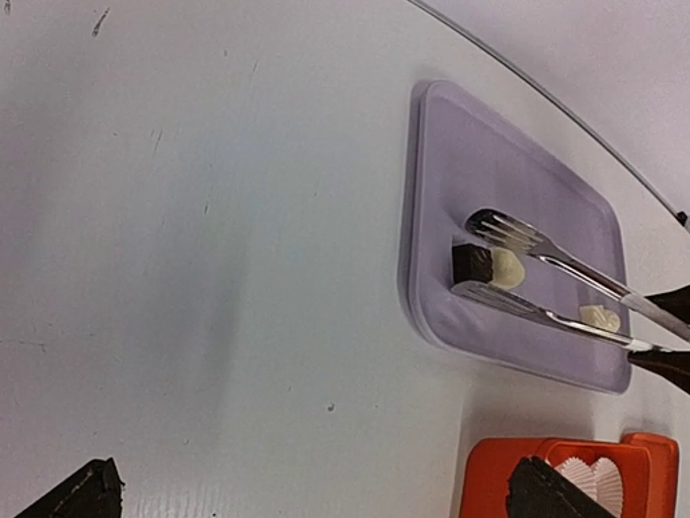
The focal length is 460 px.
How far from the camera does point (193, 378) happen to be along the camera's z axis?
0.200m

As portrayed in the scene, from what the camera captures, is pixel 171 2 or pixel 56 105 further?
pixel 171 2

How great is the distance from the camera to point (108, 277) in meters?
0.191

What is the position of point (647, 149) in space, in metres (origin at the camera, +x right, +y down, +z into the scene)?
(0.485, -0.172, 0.603)

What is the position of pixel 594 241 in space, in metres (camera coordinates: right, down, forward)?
(0.268, -0.018, 0.440)

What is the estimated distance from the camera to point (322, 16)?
0.318m

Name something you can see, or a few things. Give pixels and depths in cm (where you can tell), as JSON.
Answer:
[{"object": "tray", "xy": [488, 159], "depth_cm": 37.0}, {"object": "box", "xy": [502, 507]}]

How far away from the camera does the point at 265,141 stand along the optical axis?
25.8 cm

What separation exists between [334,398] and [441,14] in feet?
1.377

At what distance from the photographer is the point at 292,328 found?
0.235 metres

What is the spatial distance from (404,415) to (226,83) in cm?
22.5

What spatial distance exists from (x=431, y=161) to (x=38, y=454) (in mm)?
305

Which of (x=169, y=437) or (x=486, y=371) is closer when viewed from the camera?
(x=169, y=437)

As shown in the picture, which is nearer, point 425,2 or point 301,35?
point 301,35

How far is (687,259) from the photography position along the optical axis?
667 mm

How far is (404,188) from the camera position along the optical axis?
307 millimetres

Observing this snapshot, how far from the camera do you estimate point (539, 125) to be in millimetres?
451

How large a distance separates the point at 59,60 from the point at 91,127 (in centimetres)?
5.0
